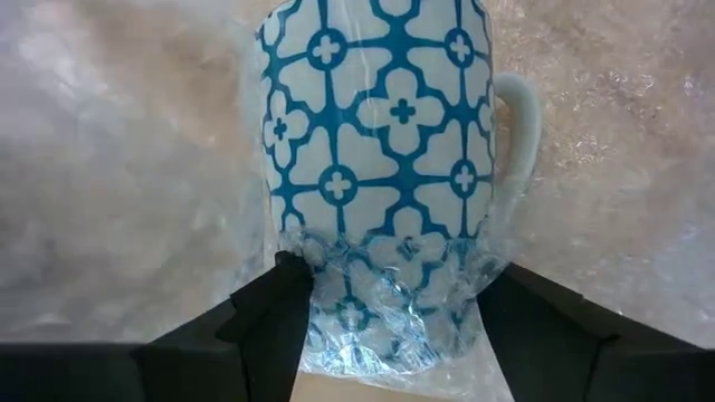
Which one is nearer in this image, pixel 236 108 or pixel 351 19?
pixel 351 19

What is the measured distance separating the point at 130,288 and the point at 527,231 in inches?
8.22

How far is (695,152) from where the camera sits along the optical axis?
132 mm

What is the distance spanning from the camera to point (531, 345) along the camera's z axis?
7.6 centimetres

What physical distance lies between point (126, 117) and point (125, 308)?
114mm

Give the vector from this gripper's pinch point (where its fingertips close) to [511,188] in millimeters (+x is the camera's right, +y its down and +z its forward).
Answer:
(51, -26, 38)

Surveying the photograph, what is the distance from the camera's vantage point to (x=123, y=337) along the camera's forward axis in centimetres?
19.9

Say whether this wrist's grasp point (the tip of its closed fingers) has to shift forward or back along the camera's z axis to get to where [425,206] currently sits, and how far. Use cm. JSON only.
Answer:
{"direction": "back", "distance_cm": 2.3}

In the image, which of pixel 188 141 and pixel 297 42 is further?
pixel 188 141

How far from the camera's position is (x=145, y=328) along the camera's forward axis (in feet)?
0.639

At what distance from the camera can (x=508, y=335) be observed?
0.086m

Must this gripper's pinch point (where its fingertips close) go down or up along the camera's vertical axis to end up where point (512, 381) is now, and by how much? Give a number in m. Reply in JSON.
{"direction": "down", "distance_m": 0.023}

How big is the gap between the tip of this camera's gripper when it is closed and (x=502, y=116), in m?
0.088

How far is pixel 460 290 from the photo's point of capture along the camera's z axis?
0.307ft

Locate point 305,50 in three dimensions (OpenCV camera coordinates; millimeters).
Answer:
(-13, -37, 86)

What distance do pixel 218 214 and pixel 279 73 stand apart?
12.1cm

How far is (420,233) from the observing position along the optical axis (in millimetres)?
87

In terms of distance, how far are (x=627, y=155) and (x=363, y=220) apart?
0.118 m

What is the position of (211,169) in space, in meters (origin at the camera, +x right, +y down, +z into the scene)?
(-0.081, -0.019, 0.196)

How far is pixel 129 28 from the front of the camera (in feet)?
0.758

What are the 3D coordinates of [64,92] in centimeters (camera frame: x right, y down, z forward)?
(-20.0, -7.6, 24.2)

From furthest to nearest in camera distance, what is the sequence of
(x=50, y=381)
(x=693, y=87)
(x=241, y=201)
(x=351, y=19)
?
1. (x=241, y=201)
2. (x=693, y=87)
3. (x=351, y=19)
4. (x=50, y=381)

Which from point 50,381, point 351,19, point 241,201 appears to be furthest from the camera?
point 241,201

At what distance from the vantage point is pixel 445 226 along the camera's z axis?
0.089 m

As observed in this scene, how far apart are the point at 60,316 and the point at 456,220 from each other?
0.811 ft

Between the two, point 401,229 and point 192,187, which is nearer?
point 401,229
